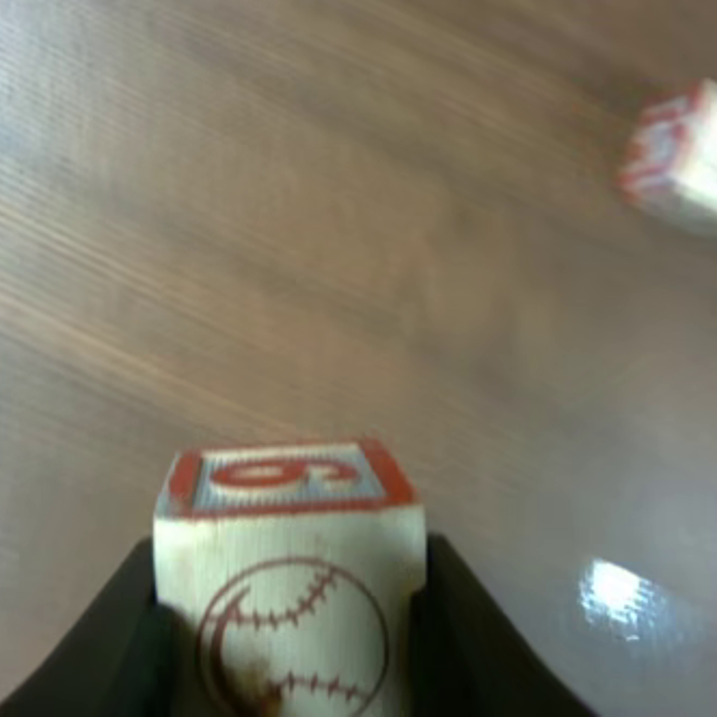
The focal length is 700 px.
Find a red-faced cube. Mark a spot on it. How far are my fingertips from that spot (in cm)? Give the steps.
Where the fingertips would meet: pixel (291, 578), depth ≈ 9.5 cm
Red-faced cube: pixel (288, 523), depth ≈ 7.6 cm
Ahead = object depth − fingertip depth = 7.6 − 9.5 = -1.9 cm
Right of the fingertips ≈ 0.0 cm
Down from the fingertips ≈ -1.3 cm
Total distance = √(ahead² + right² + down²) = √((-1.9)² + 0.0² + (-1.3)²) = 2.3 cm
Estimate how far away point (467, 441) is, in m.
0.224
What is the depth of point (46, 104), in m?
0.202
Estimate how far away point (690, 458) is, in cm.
23.2
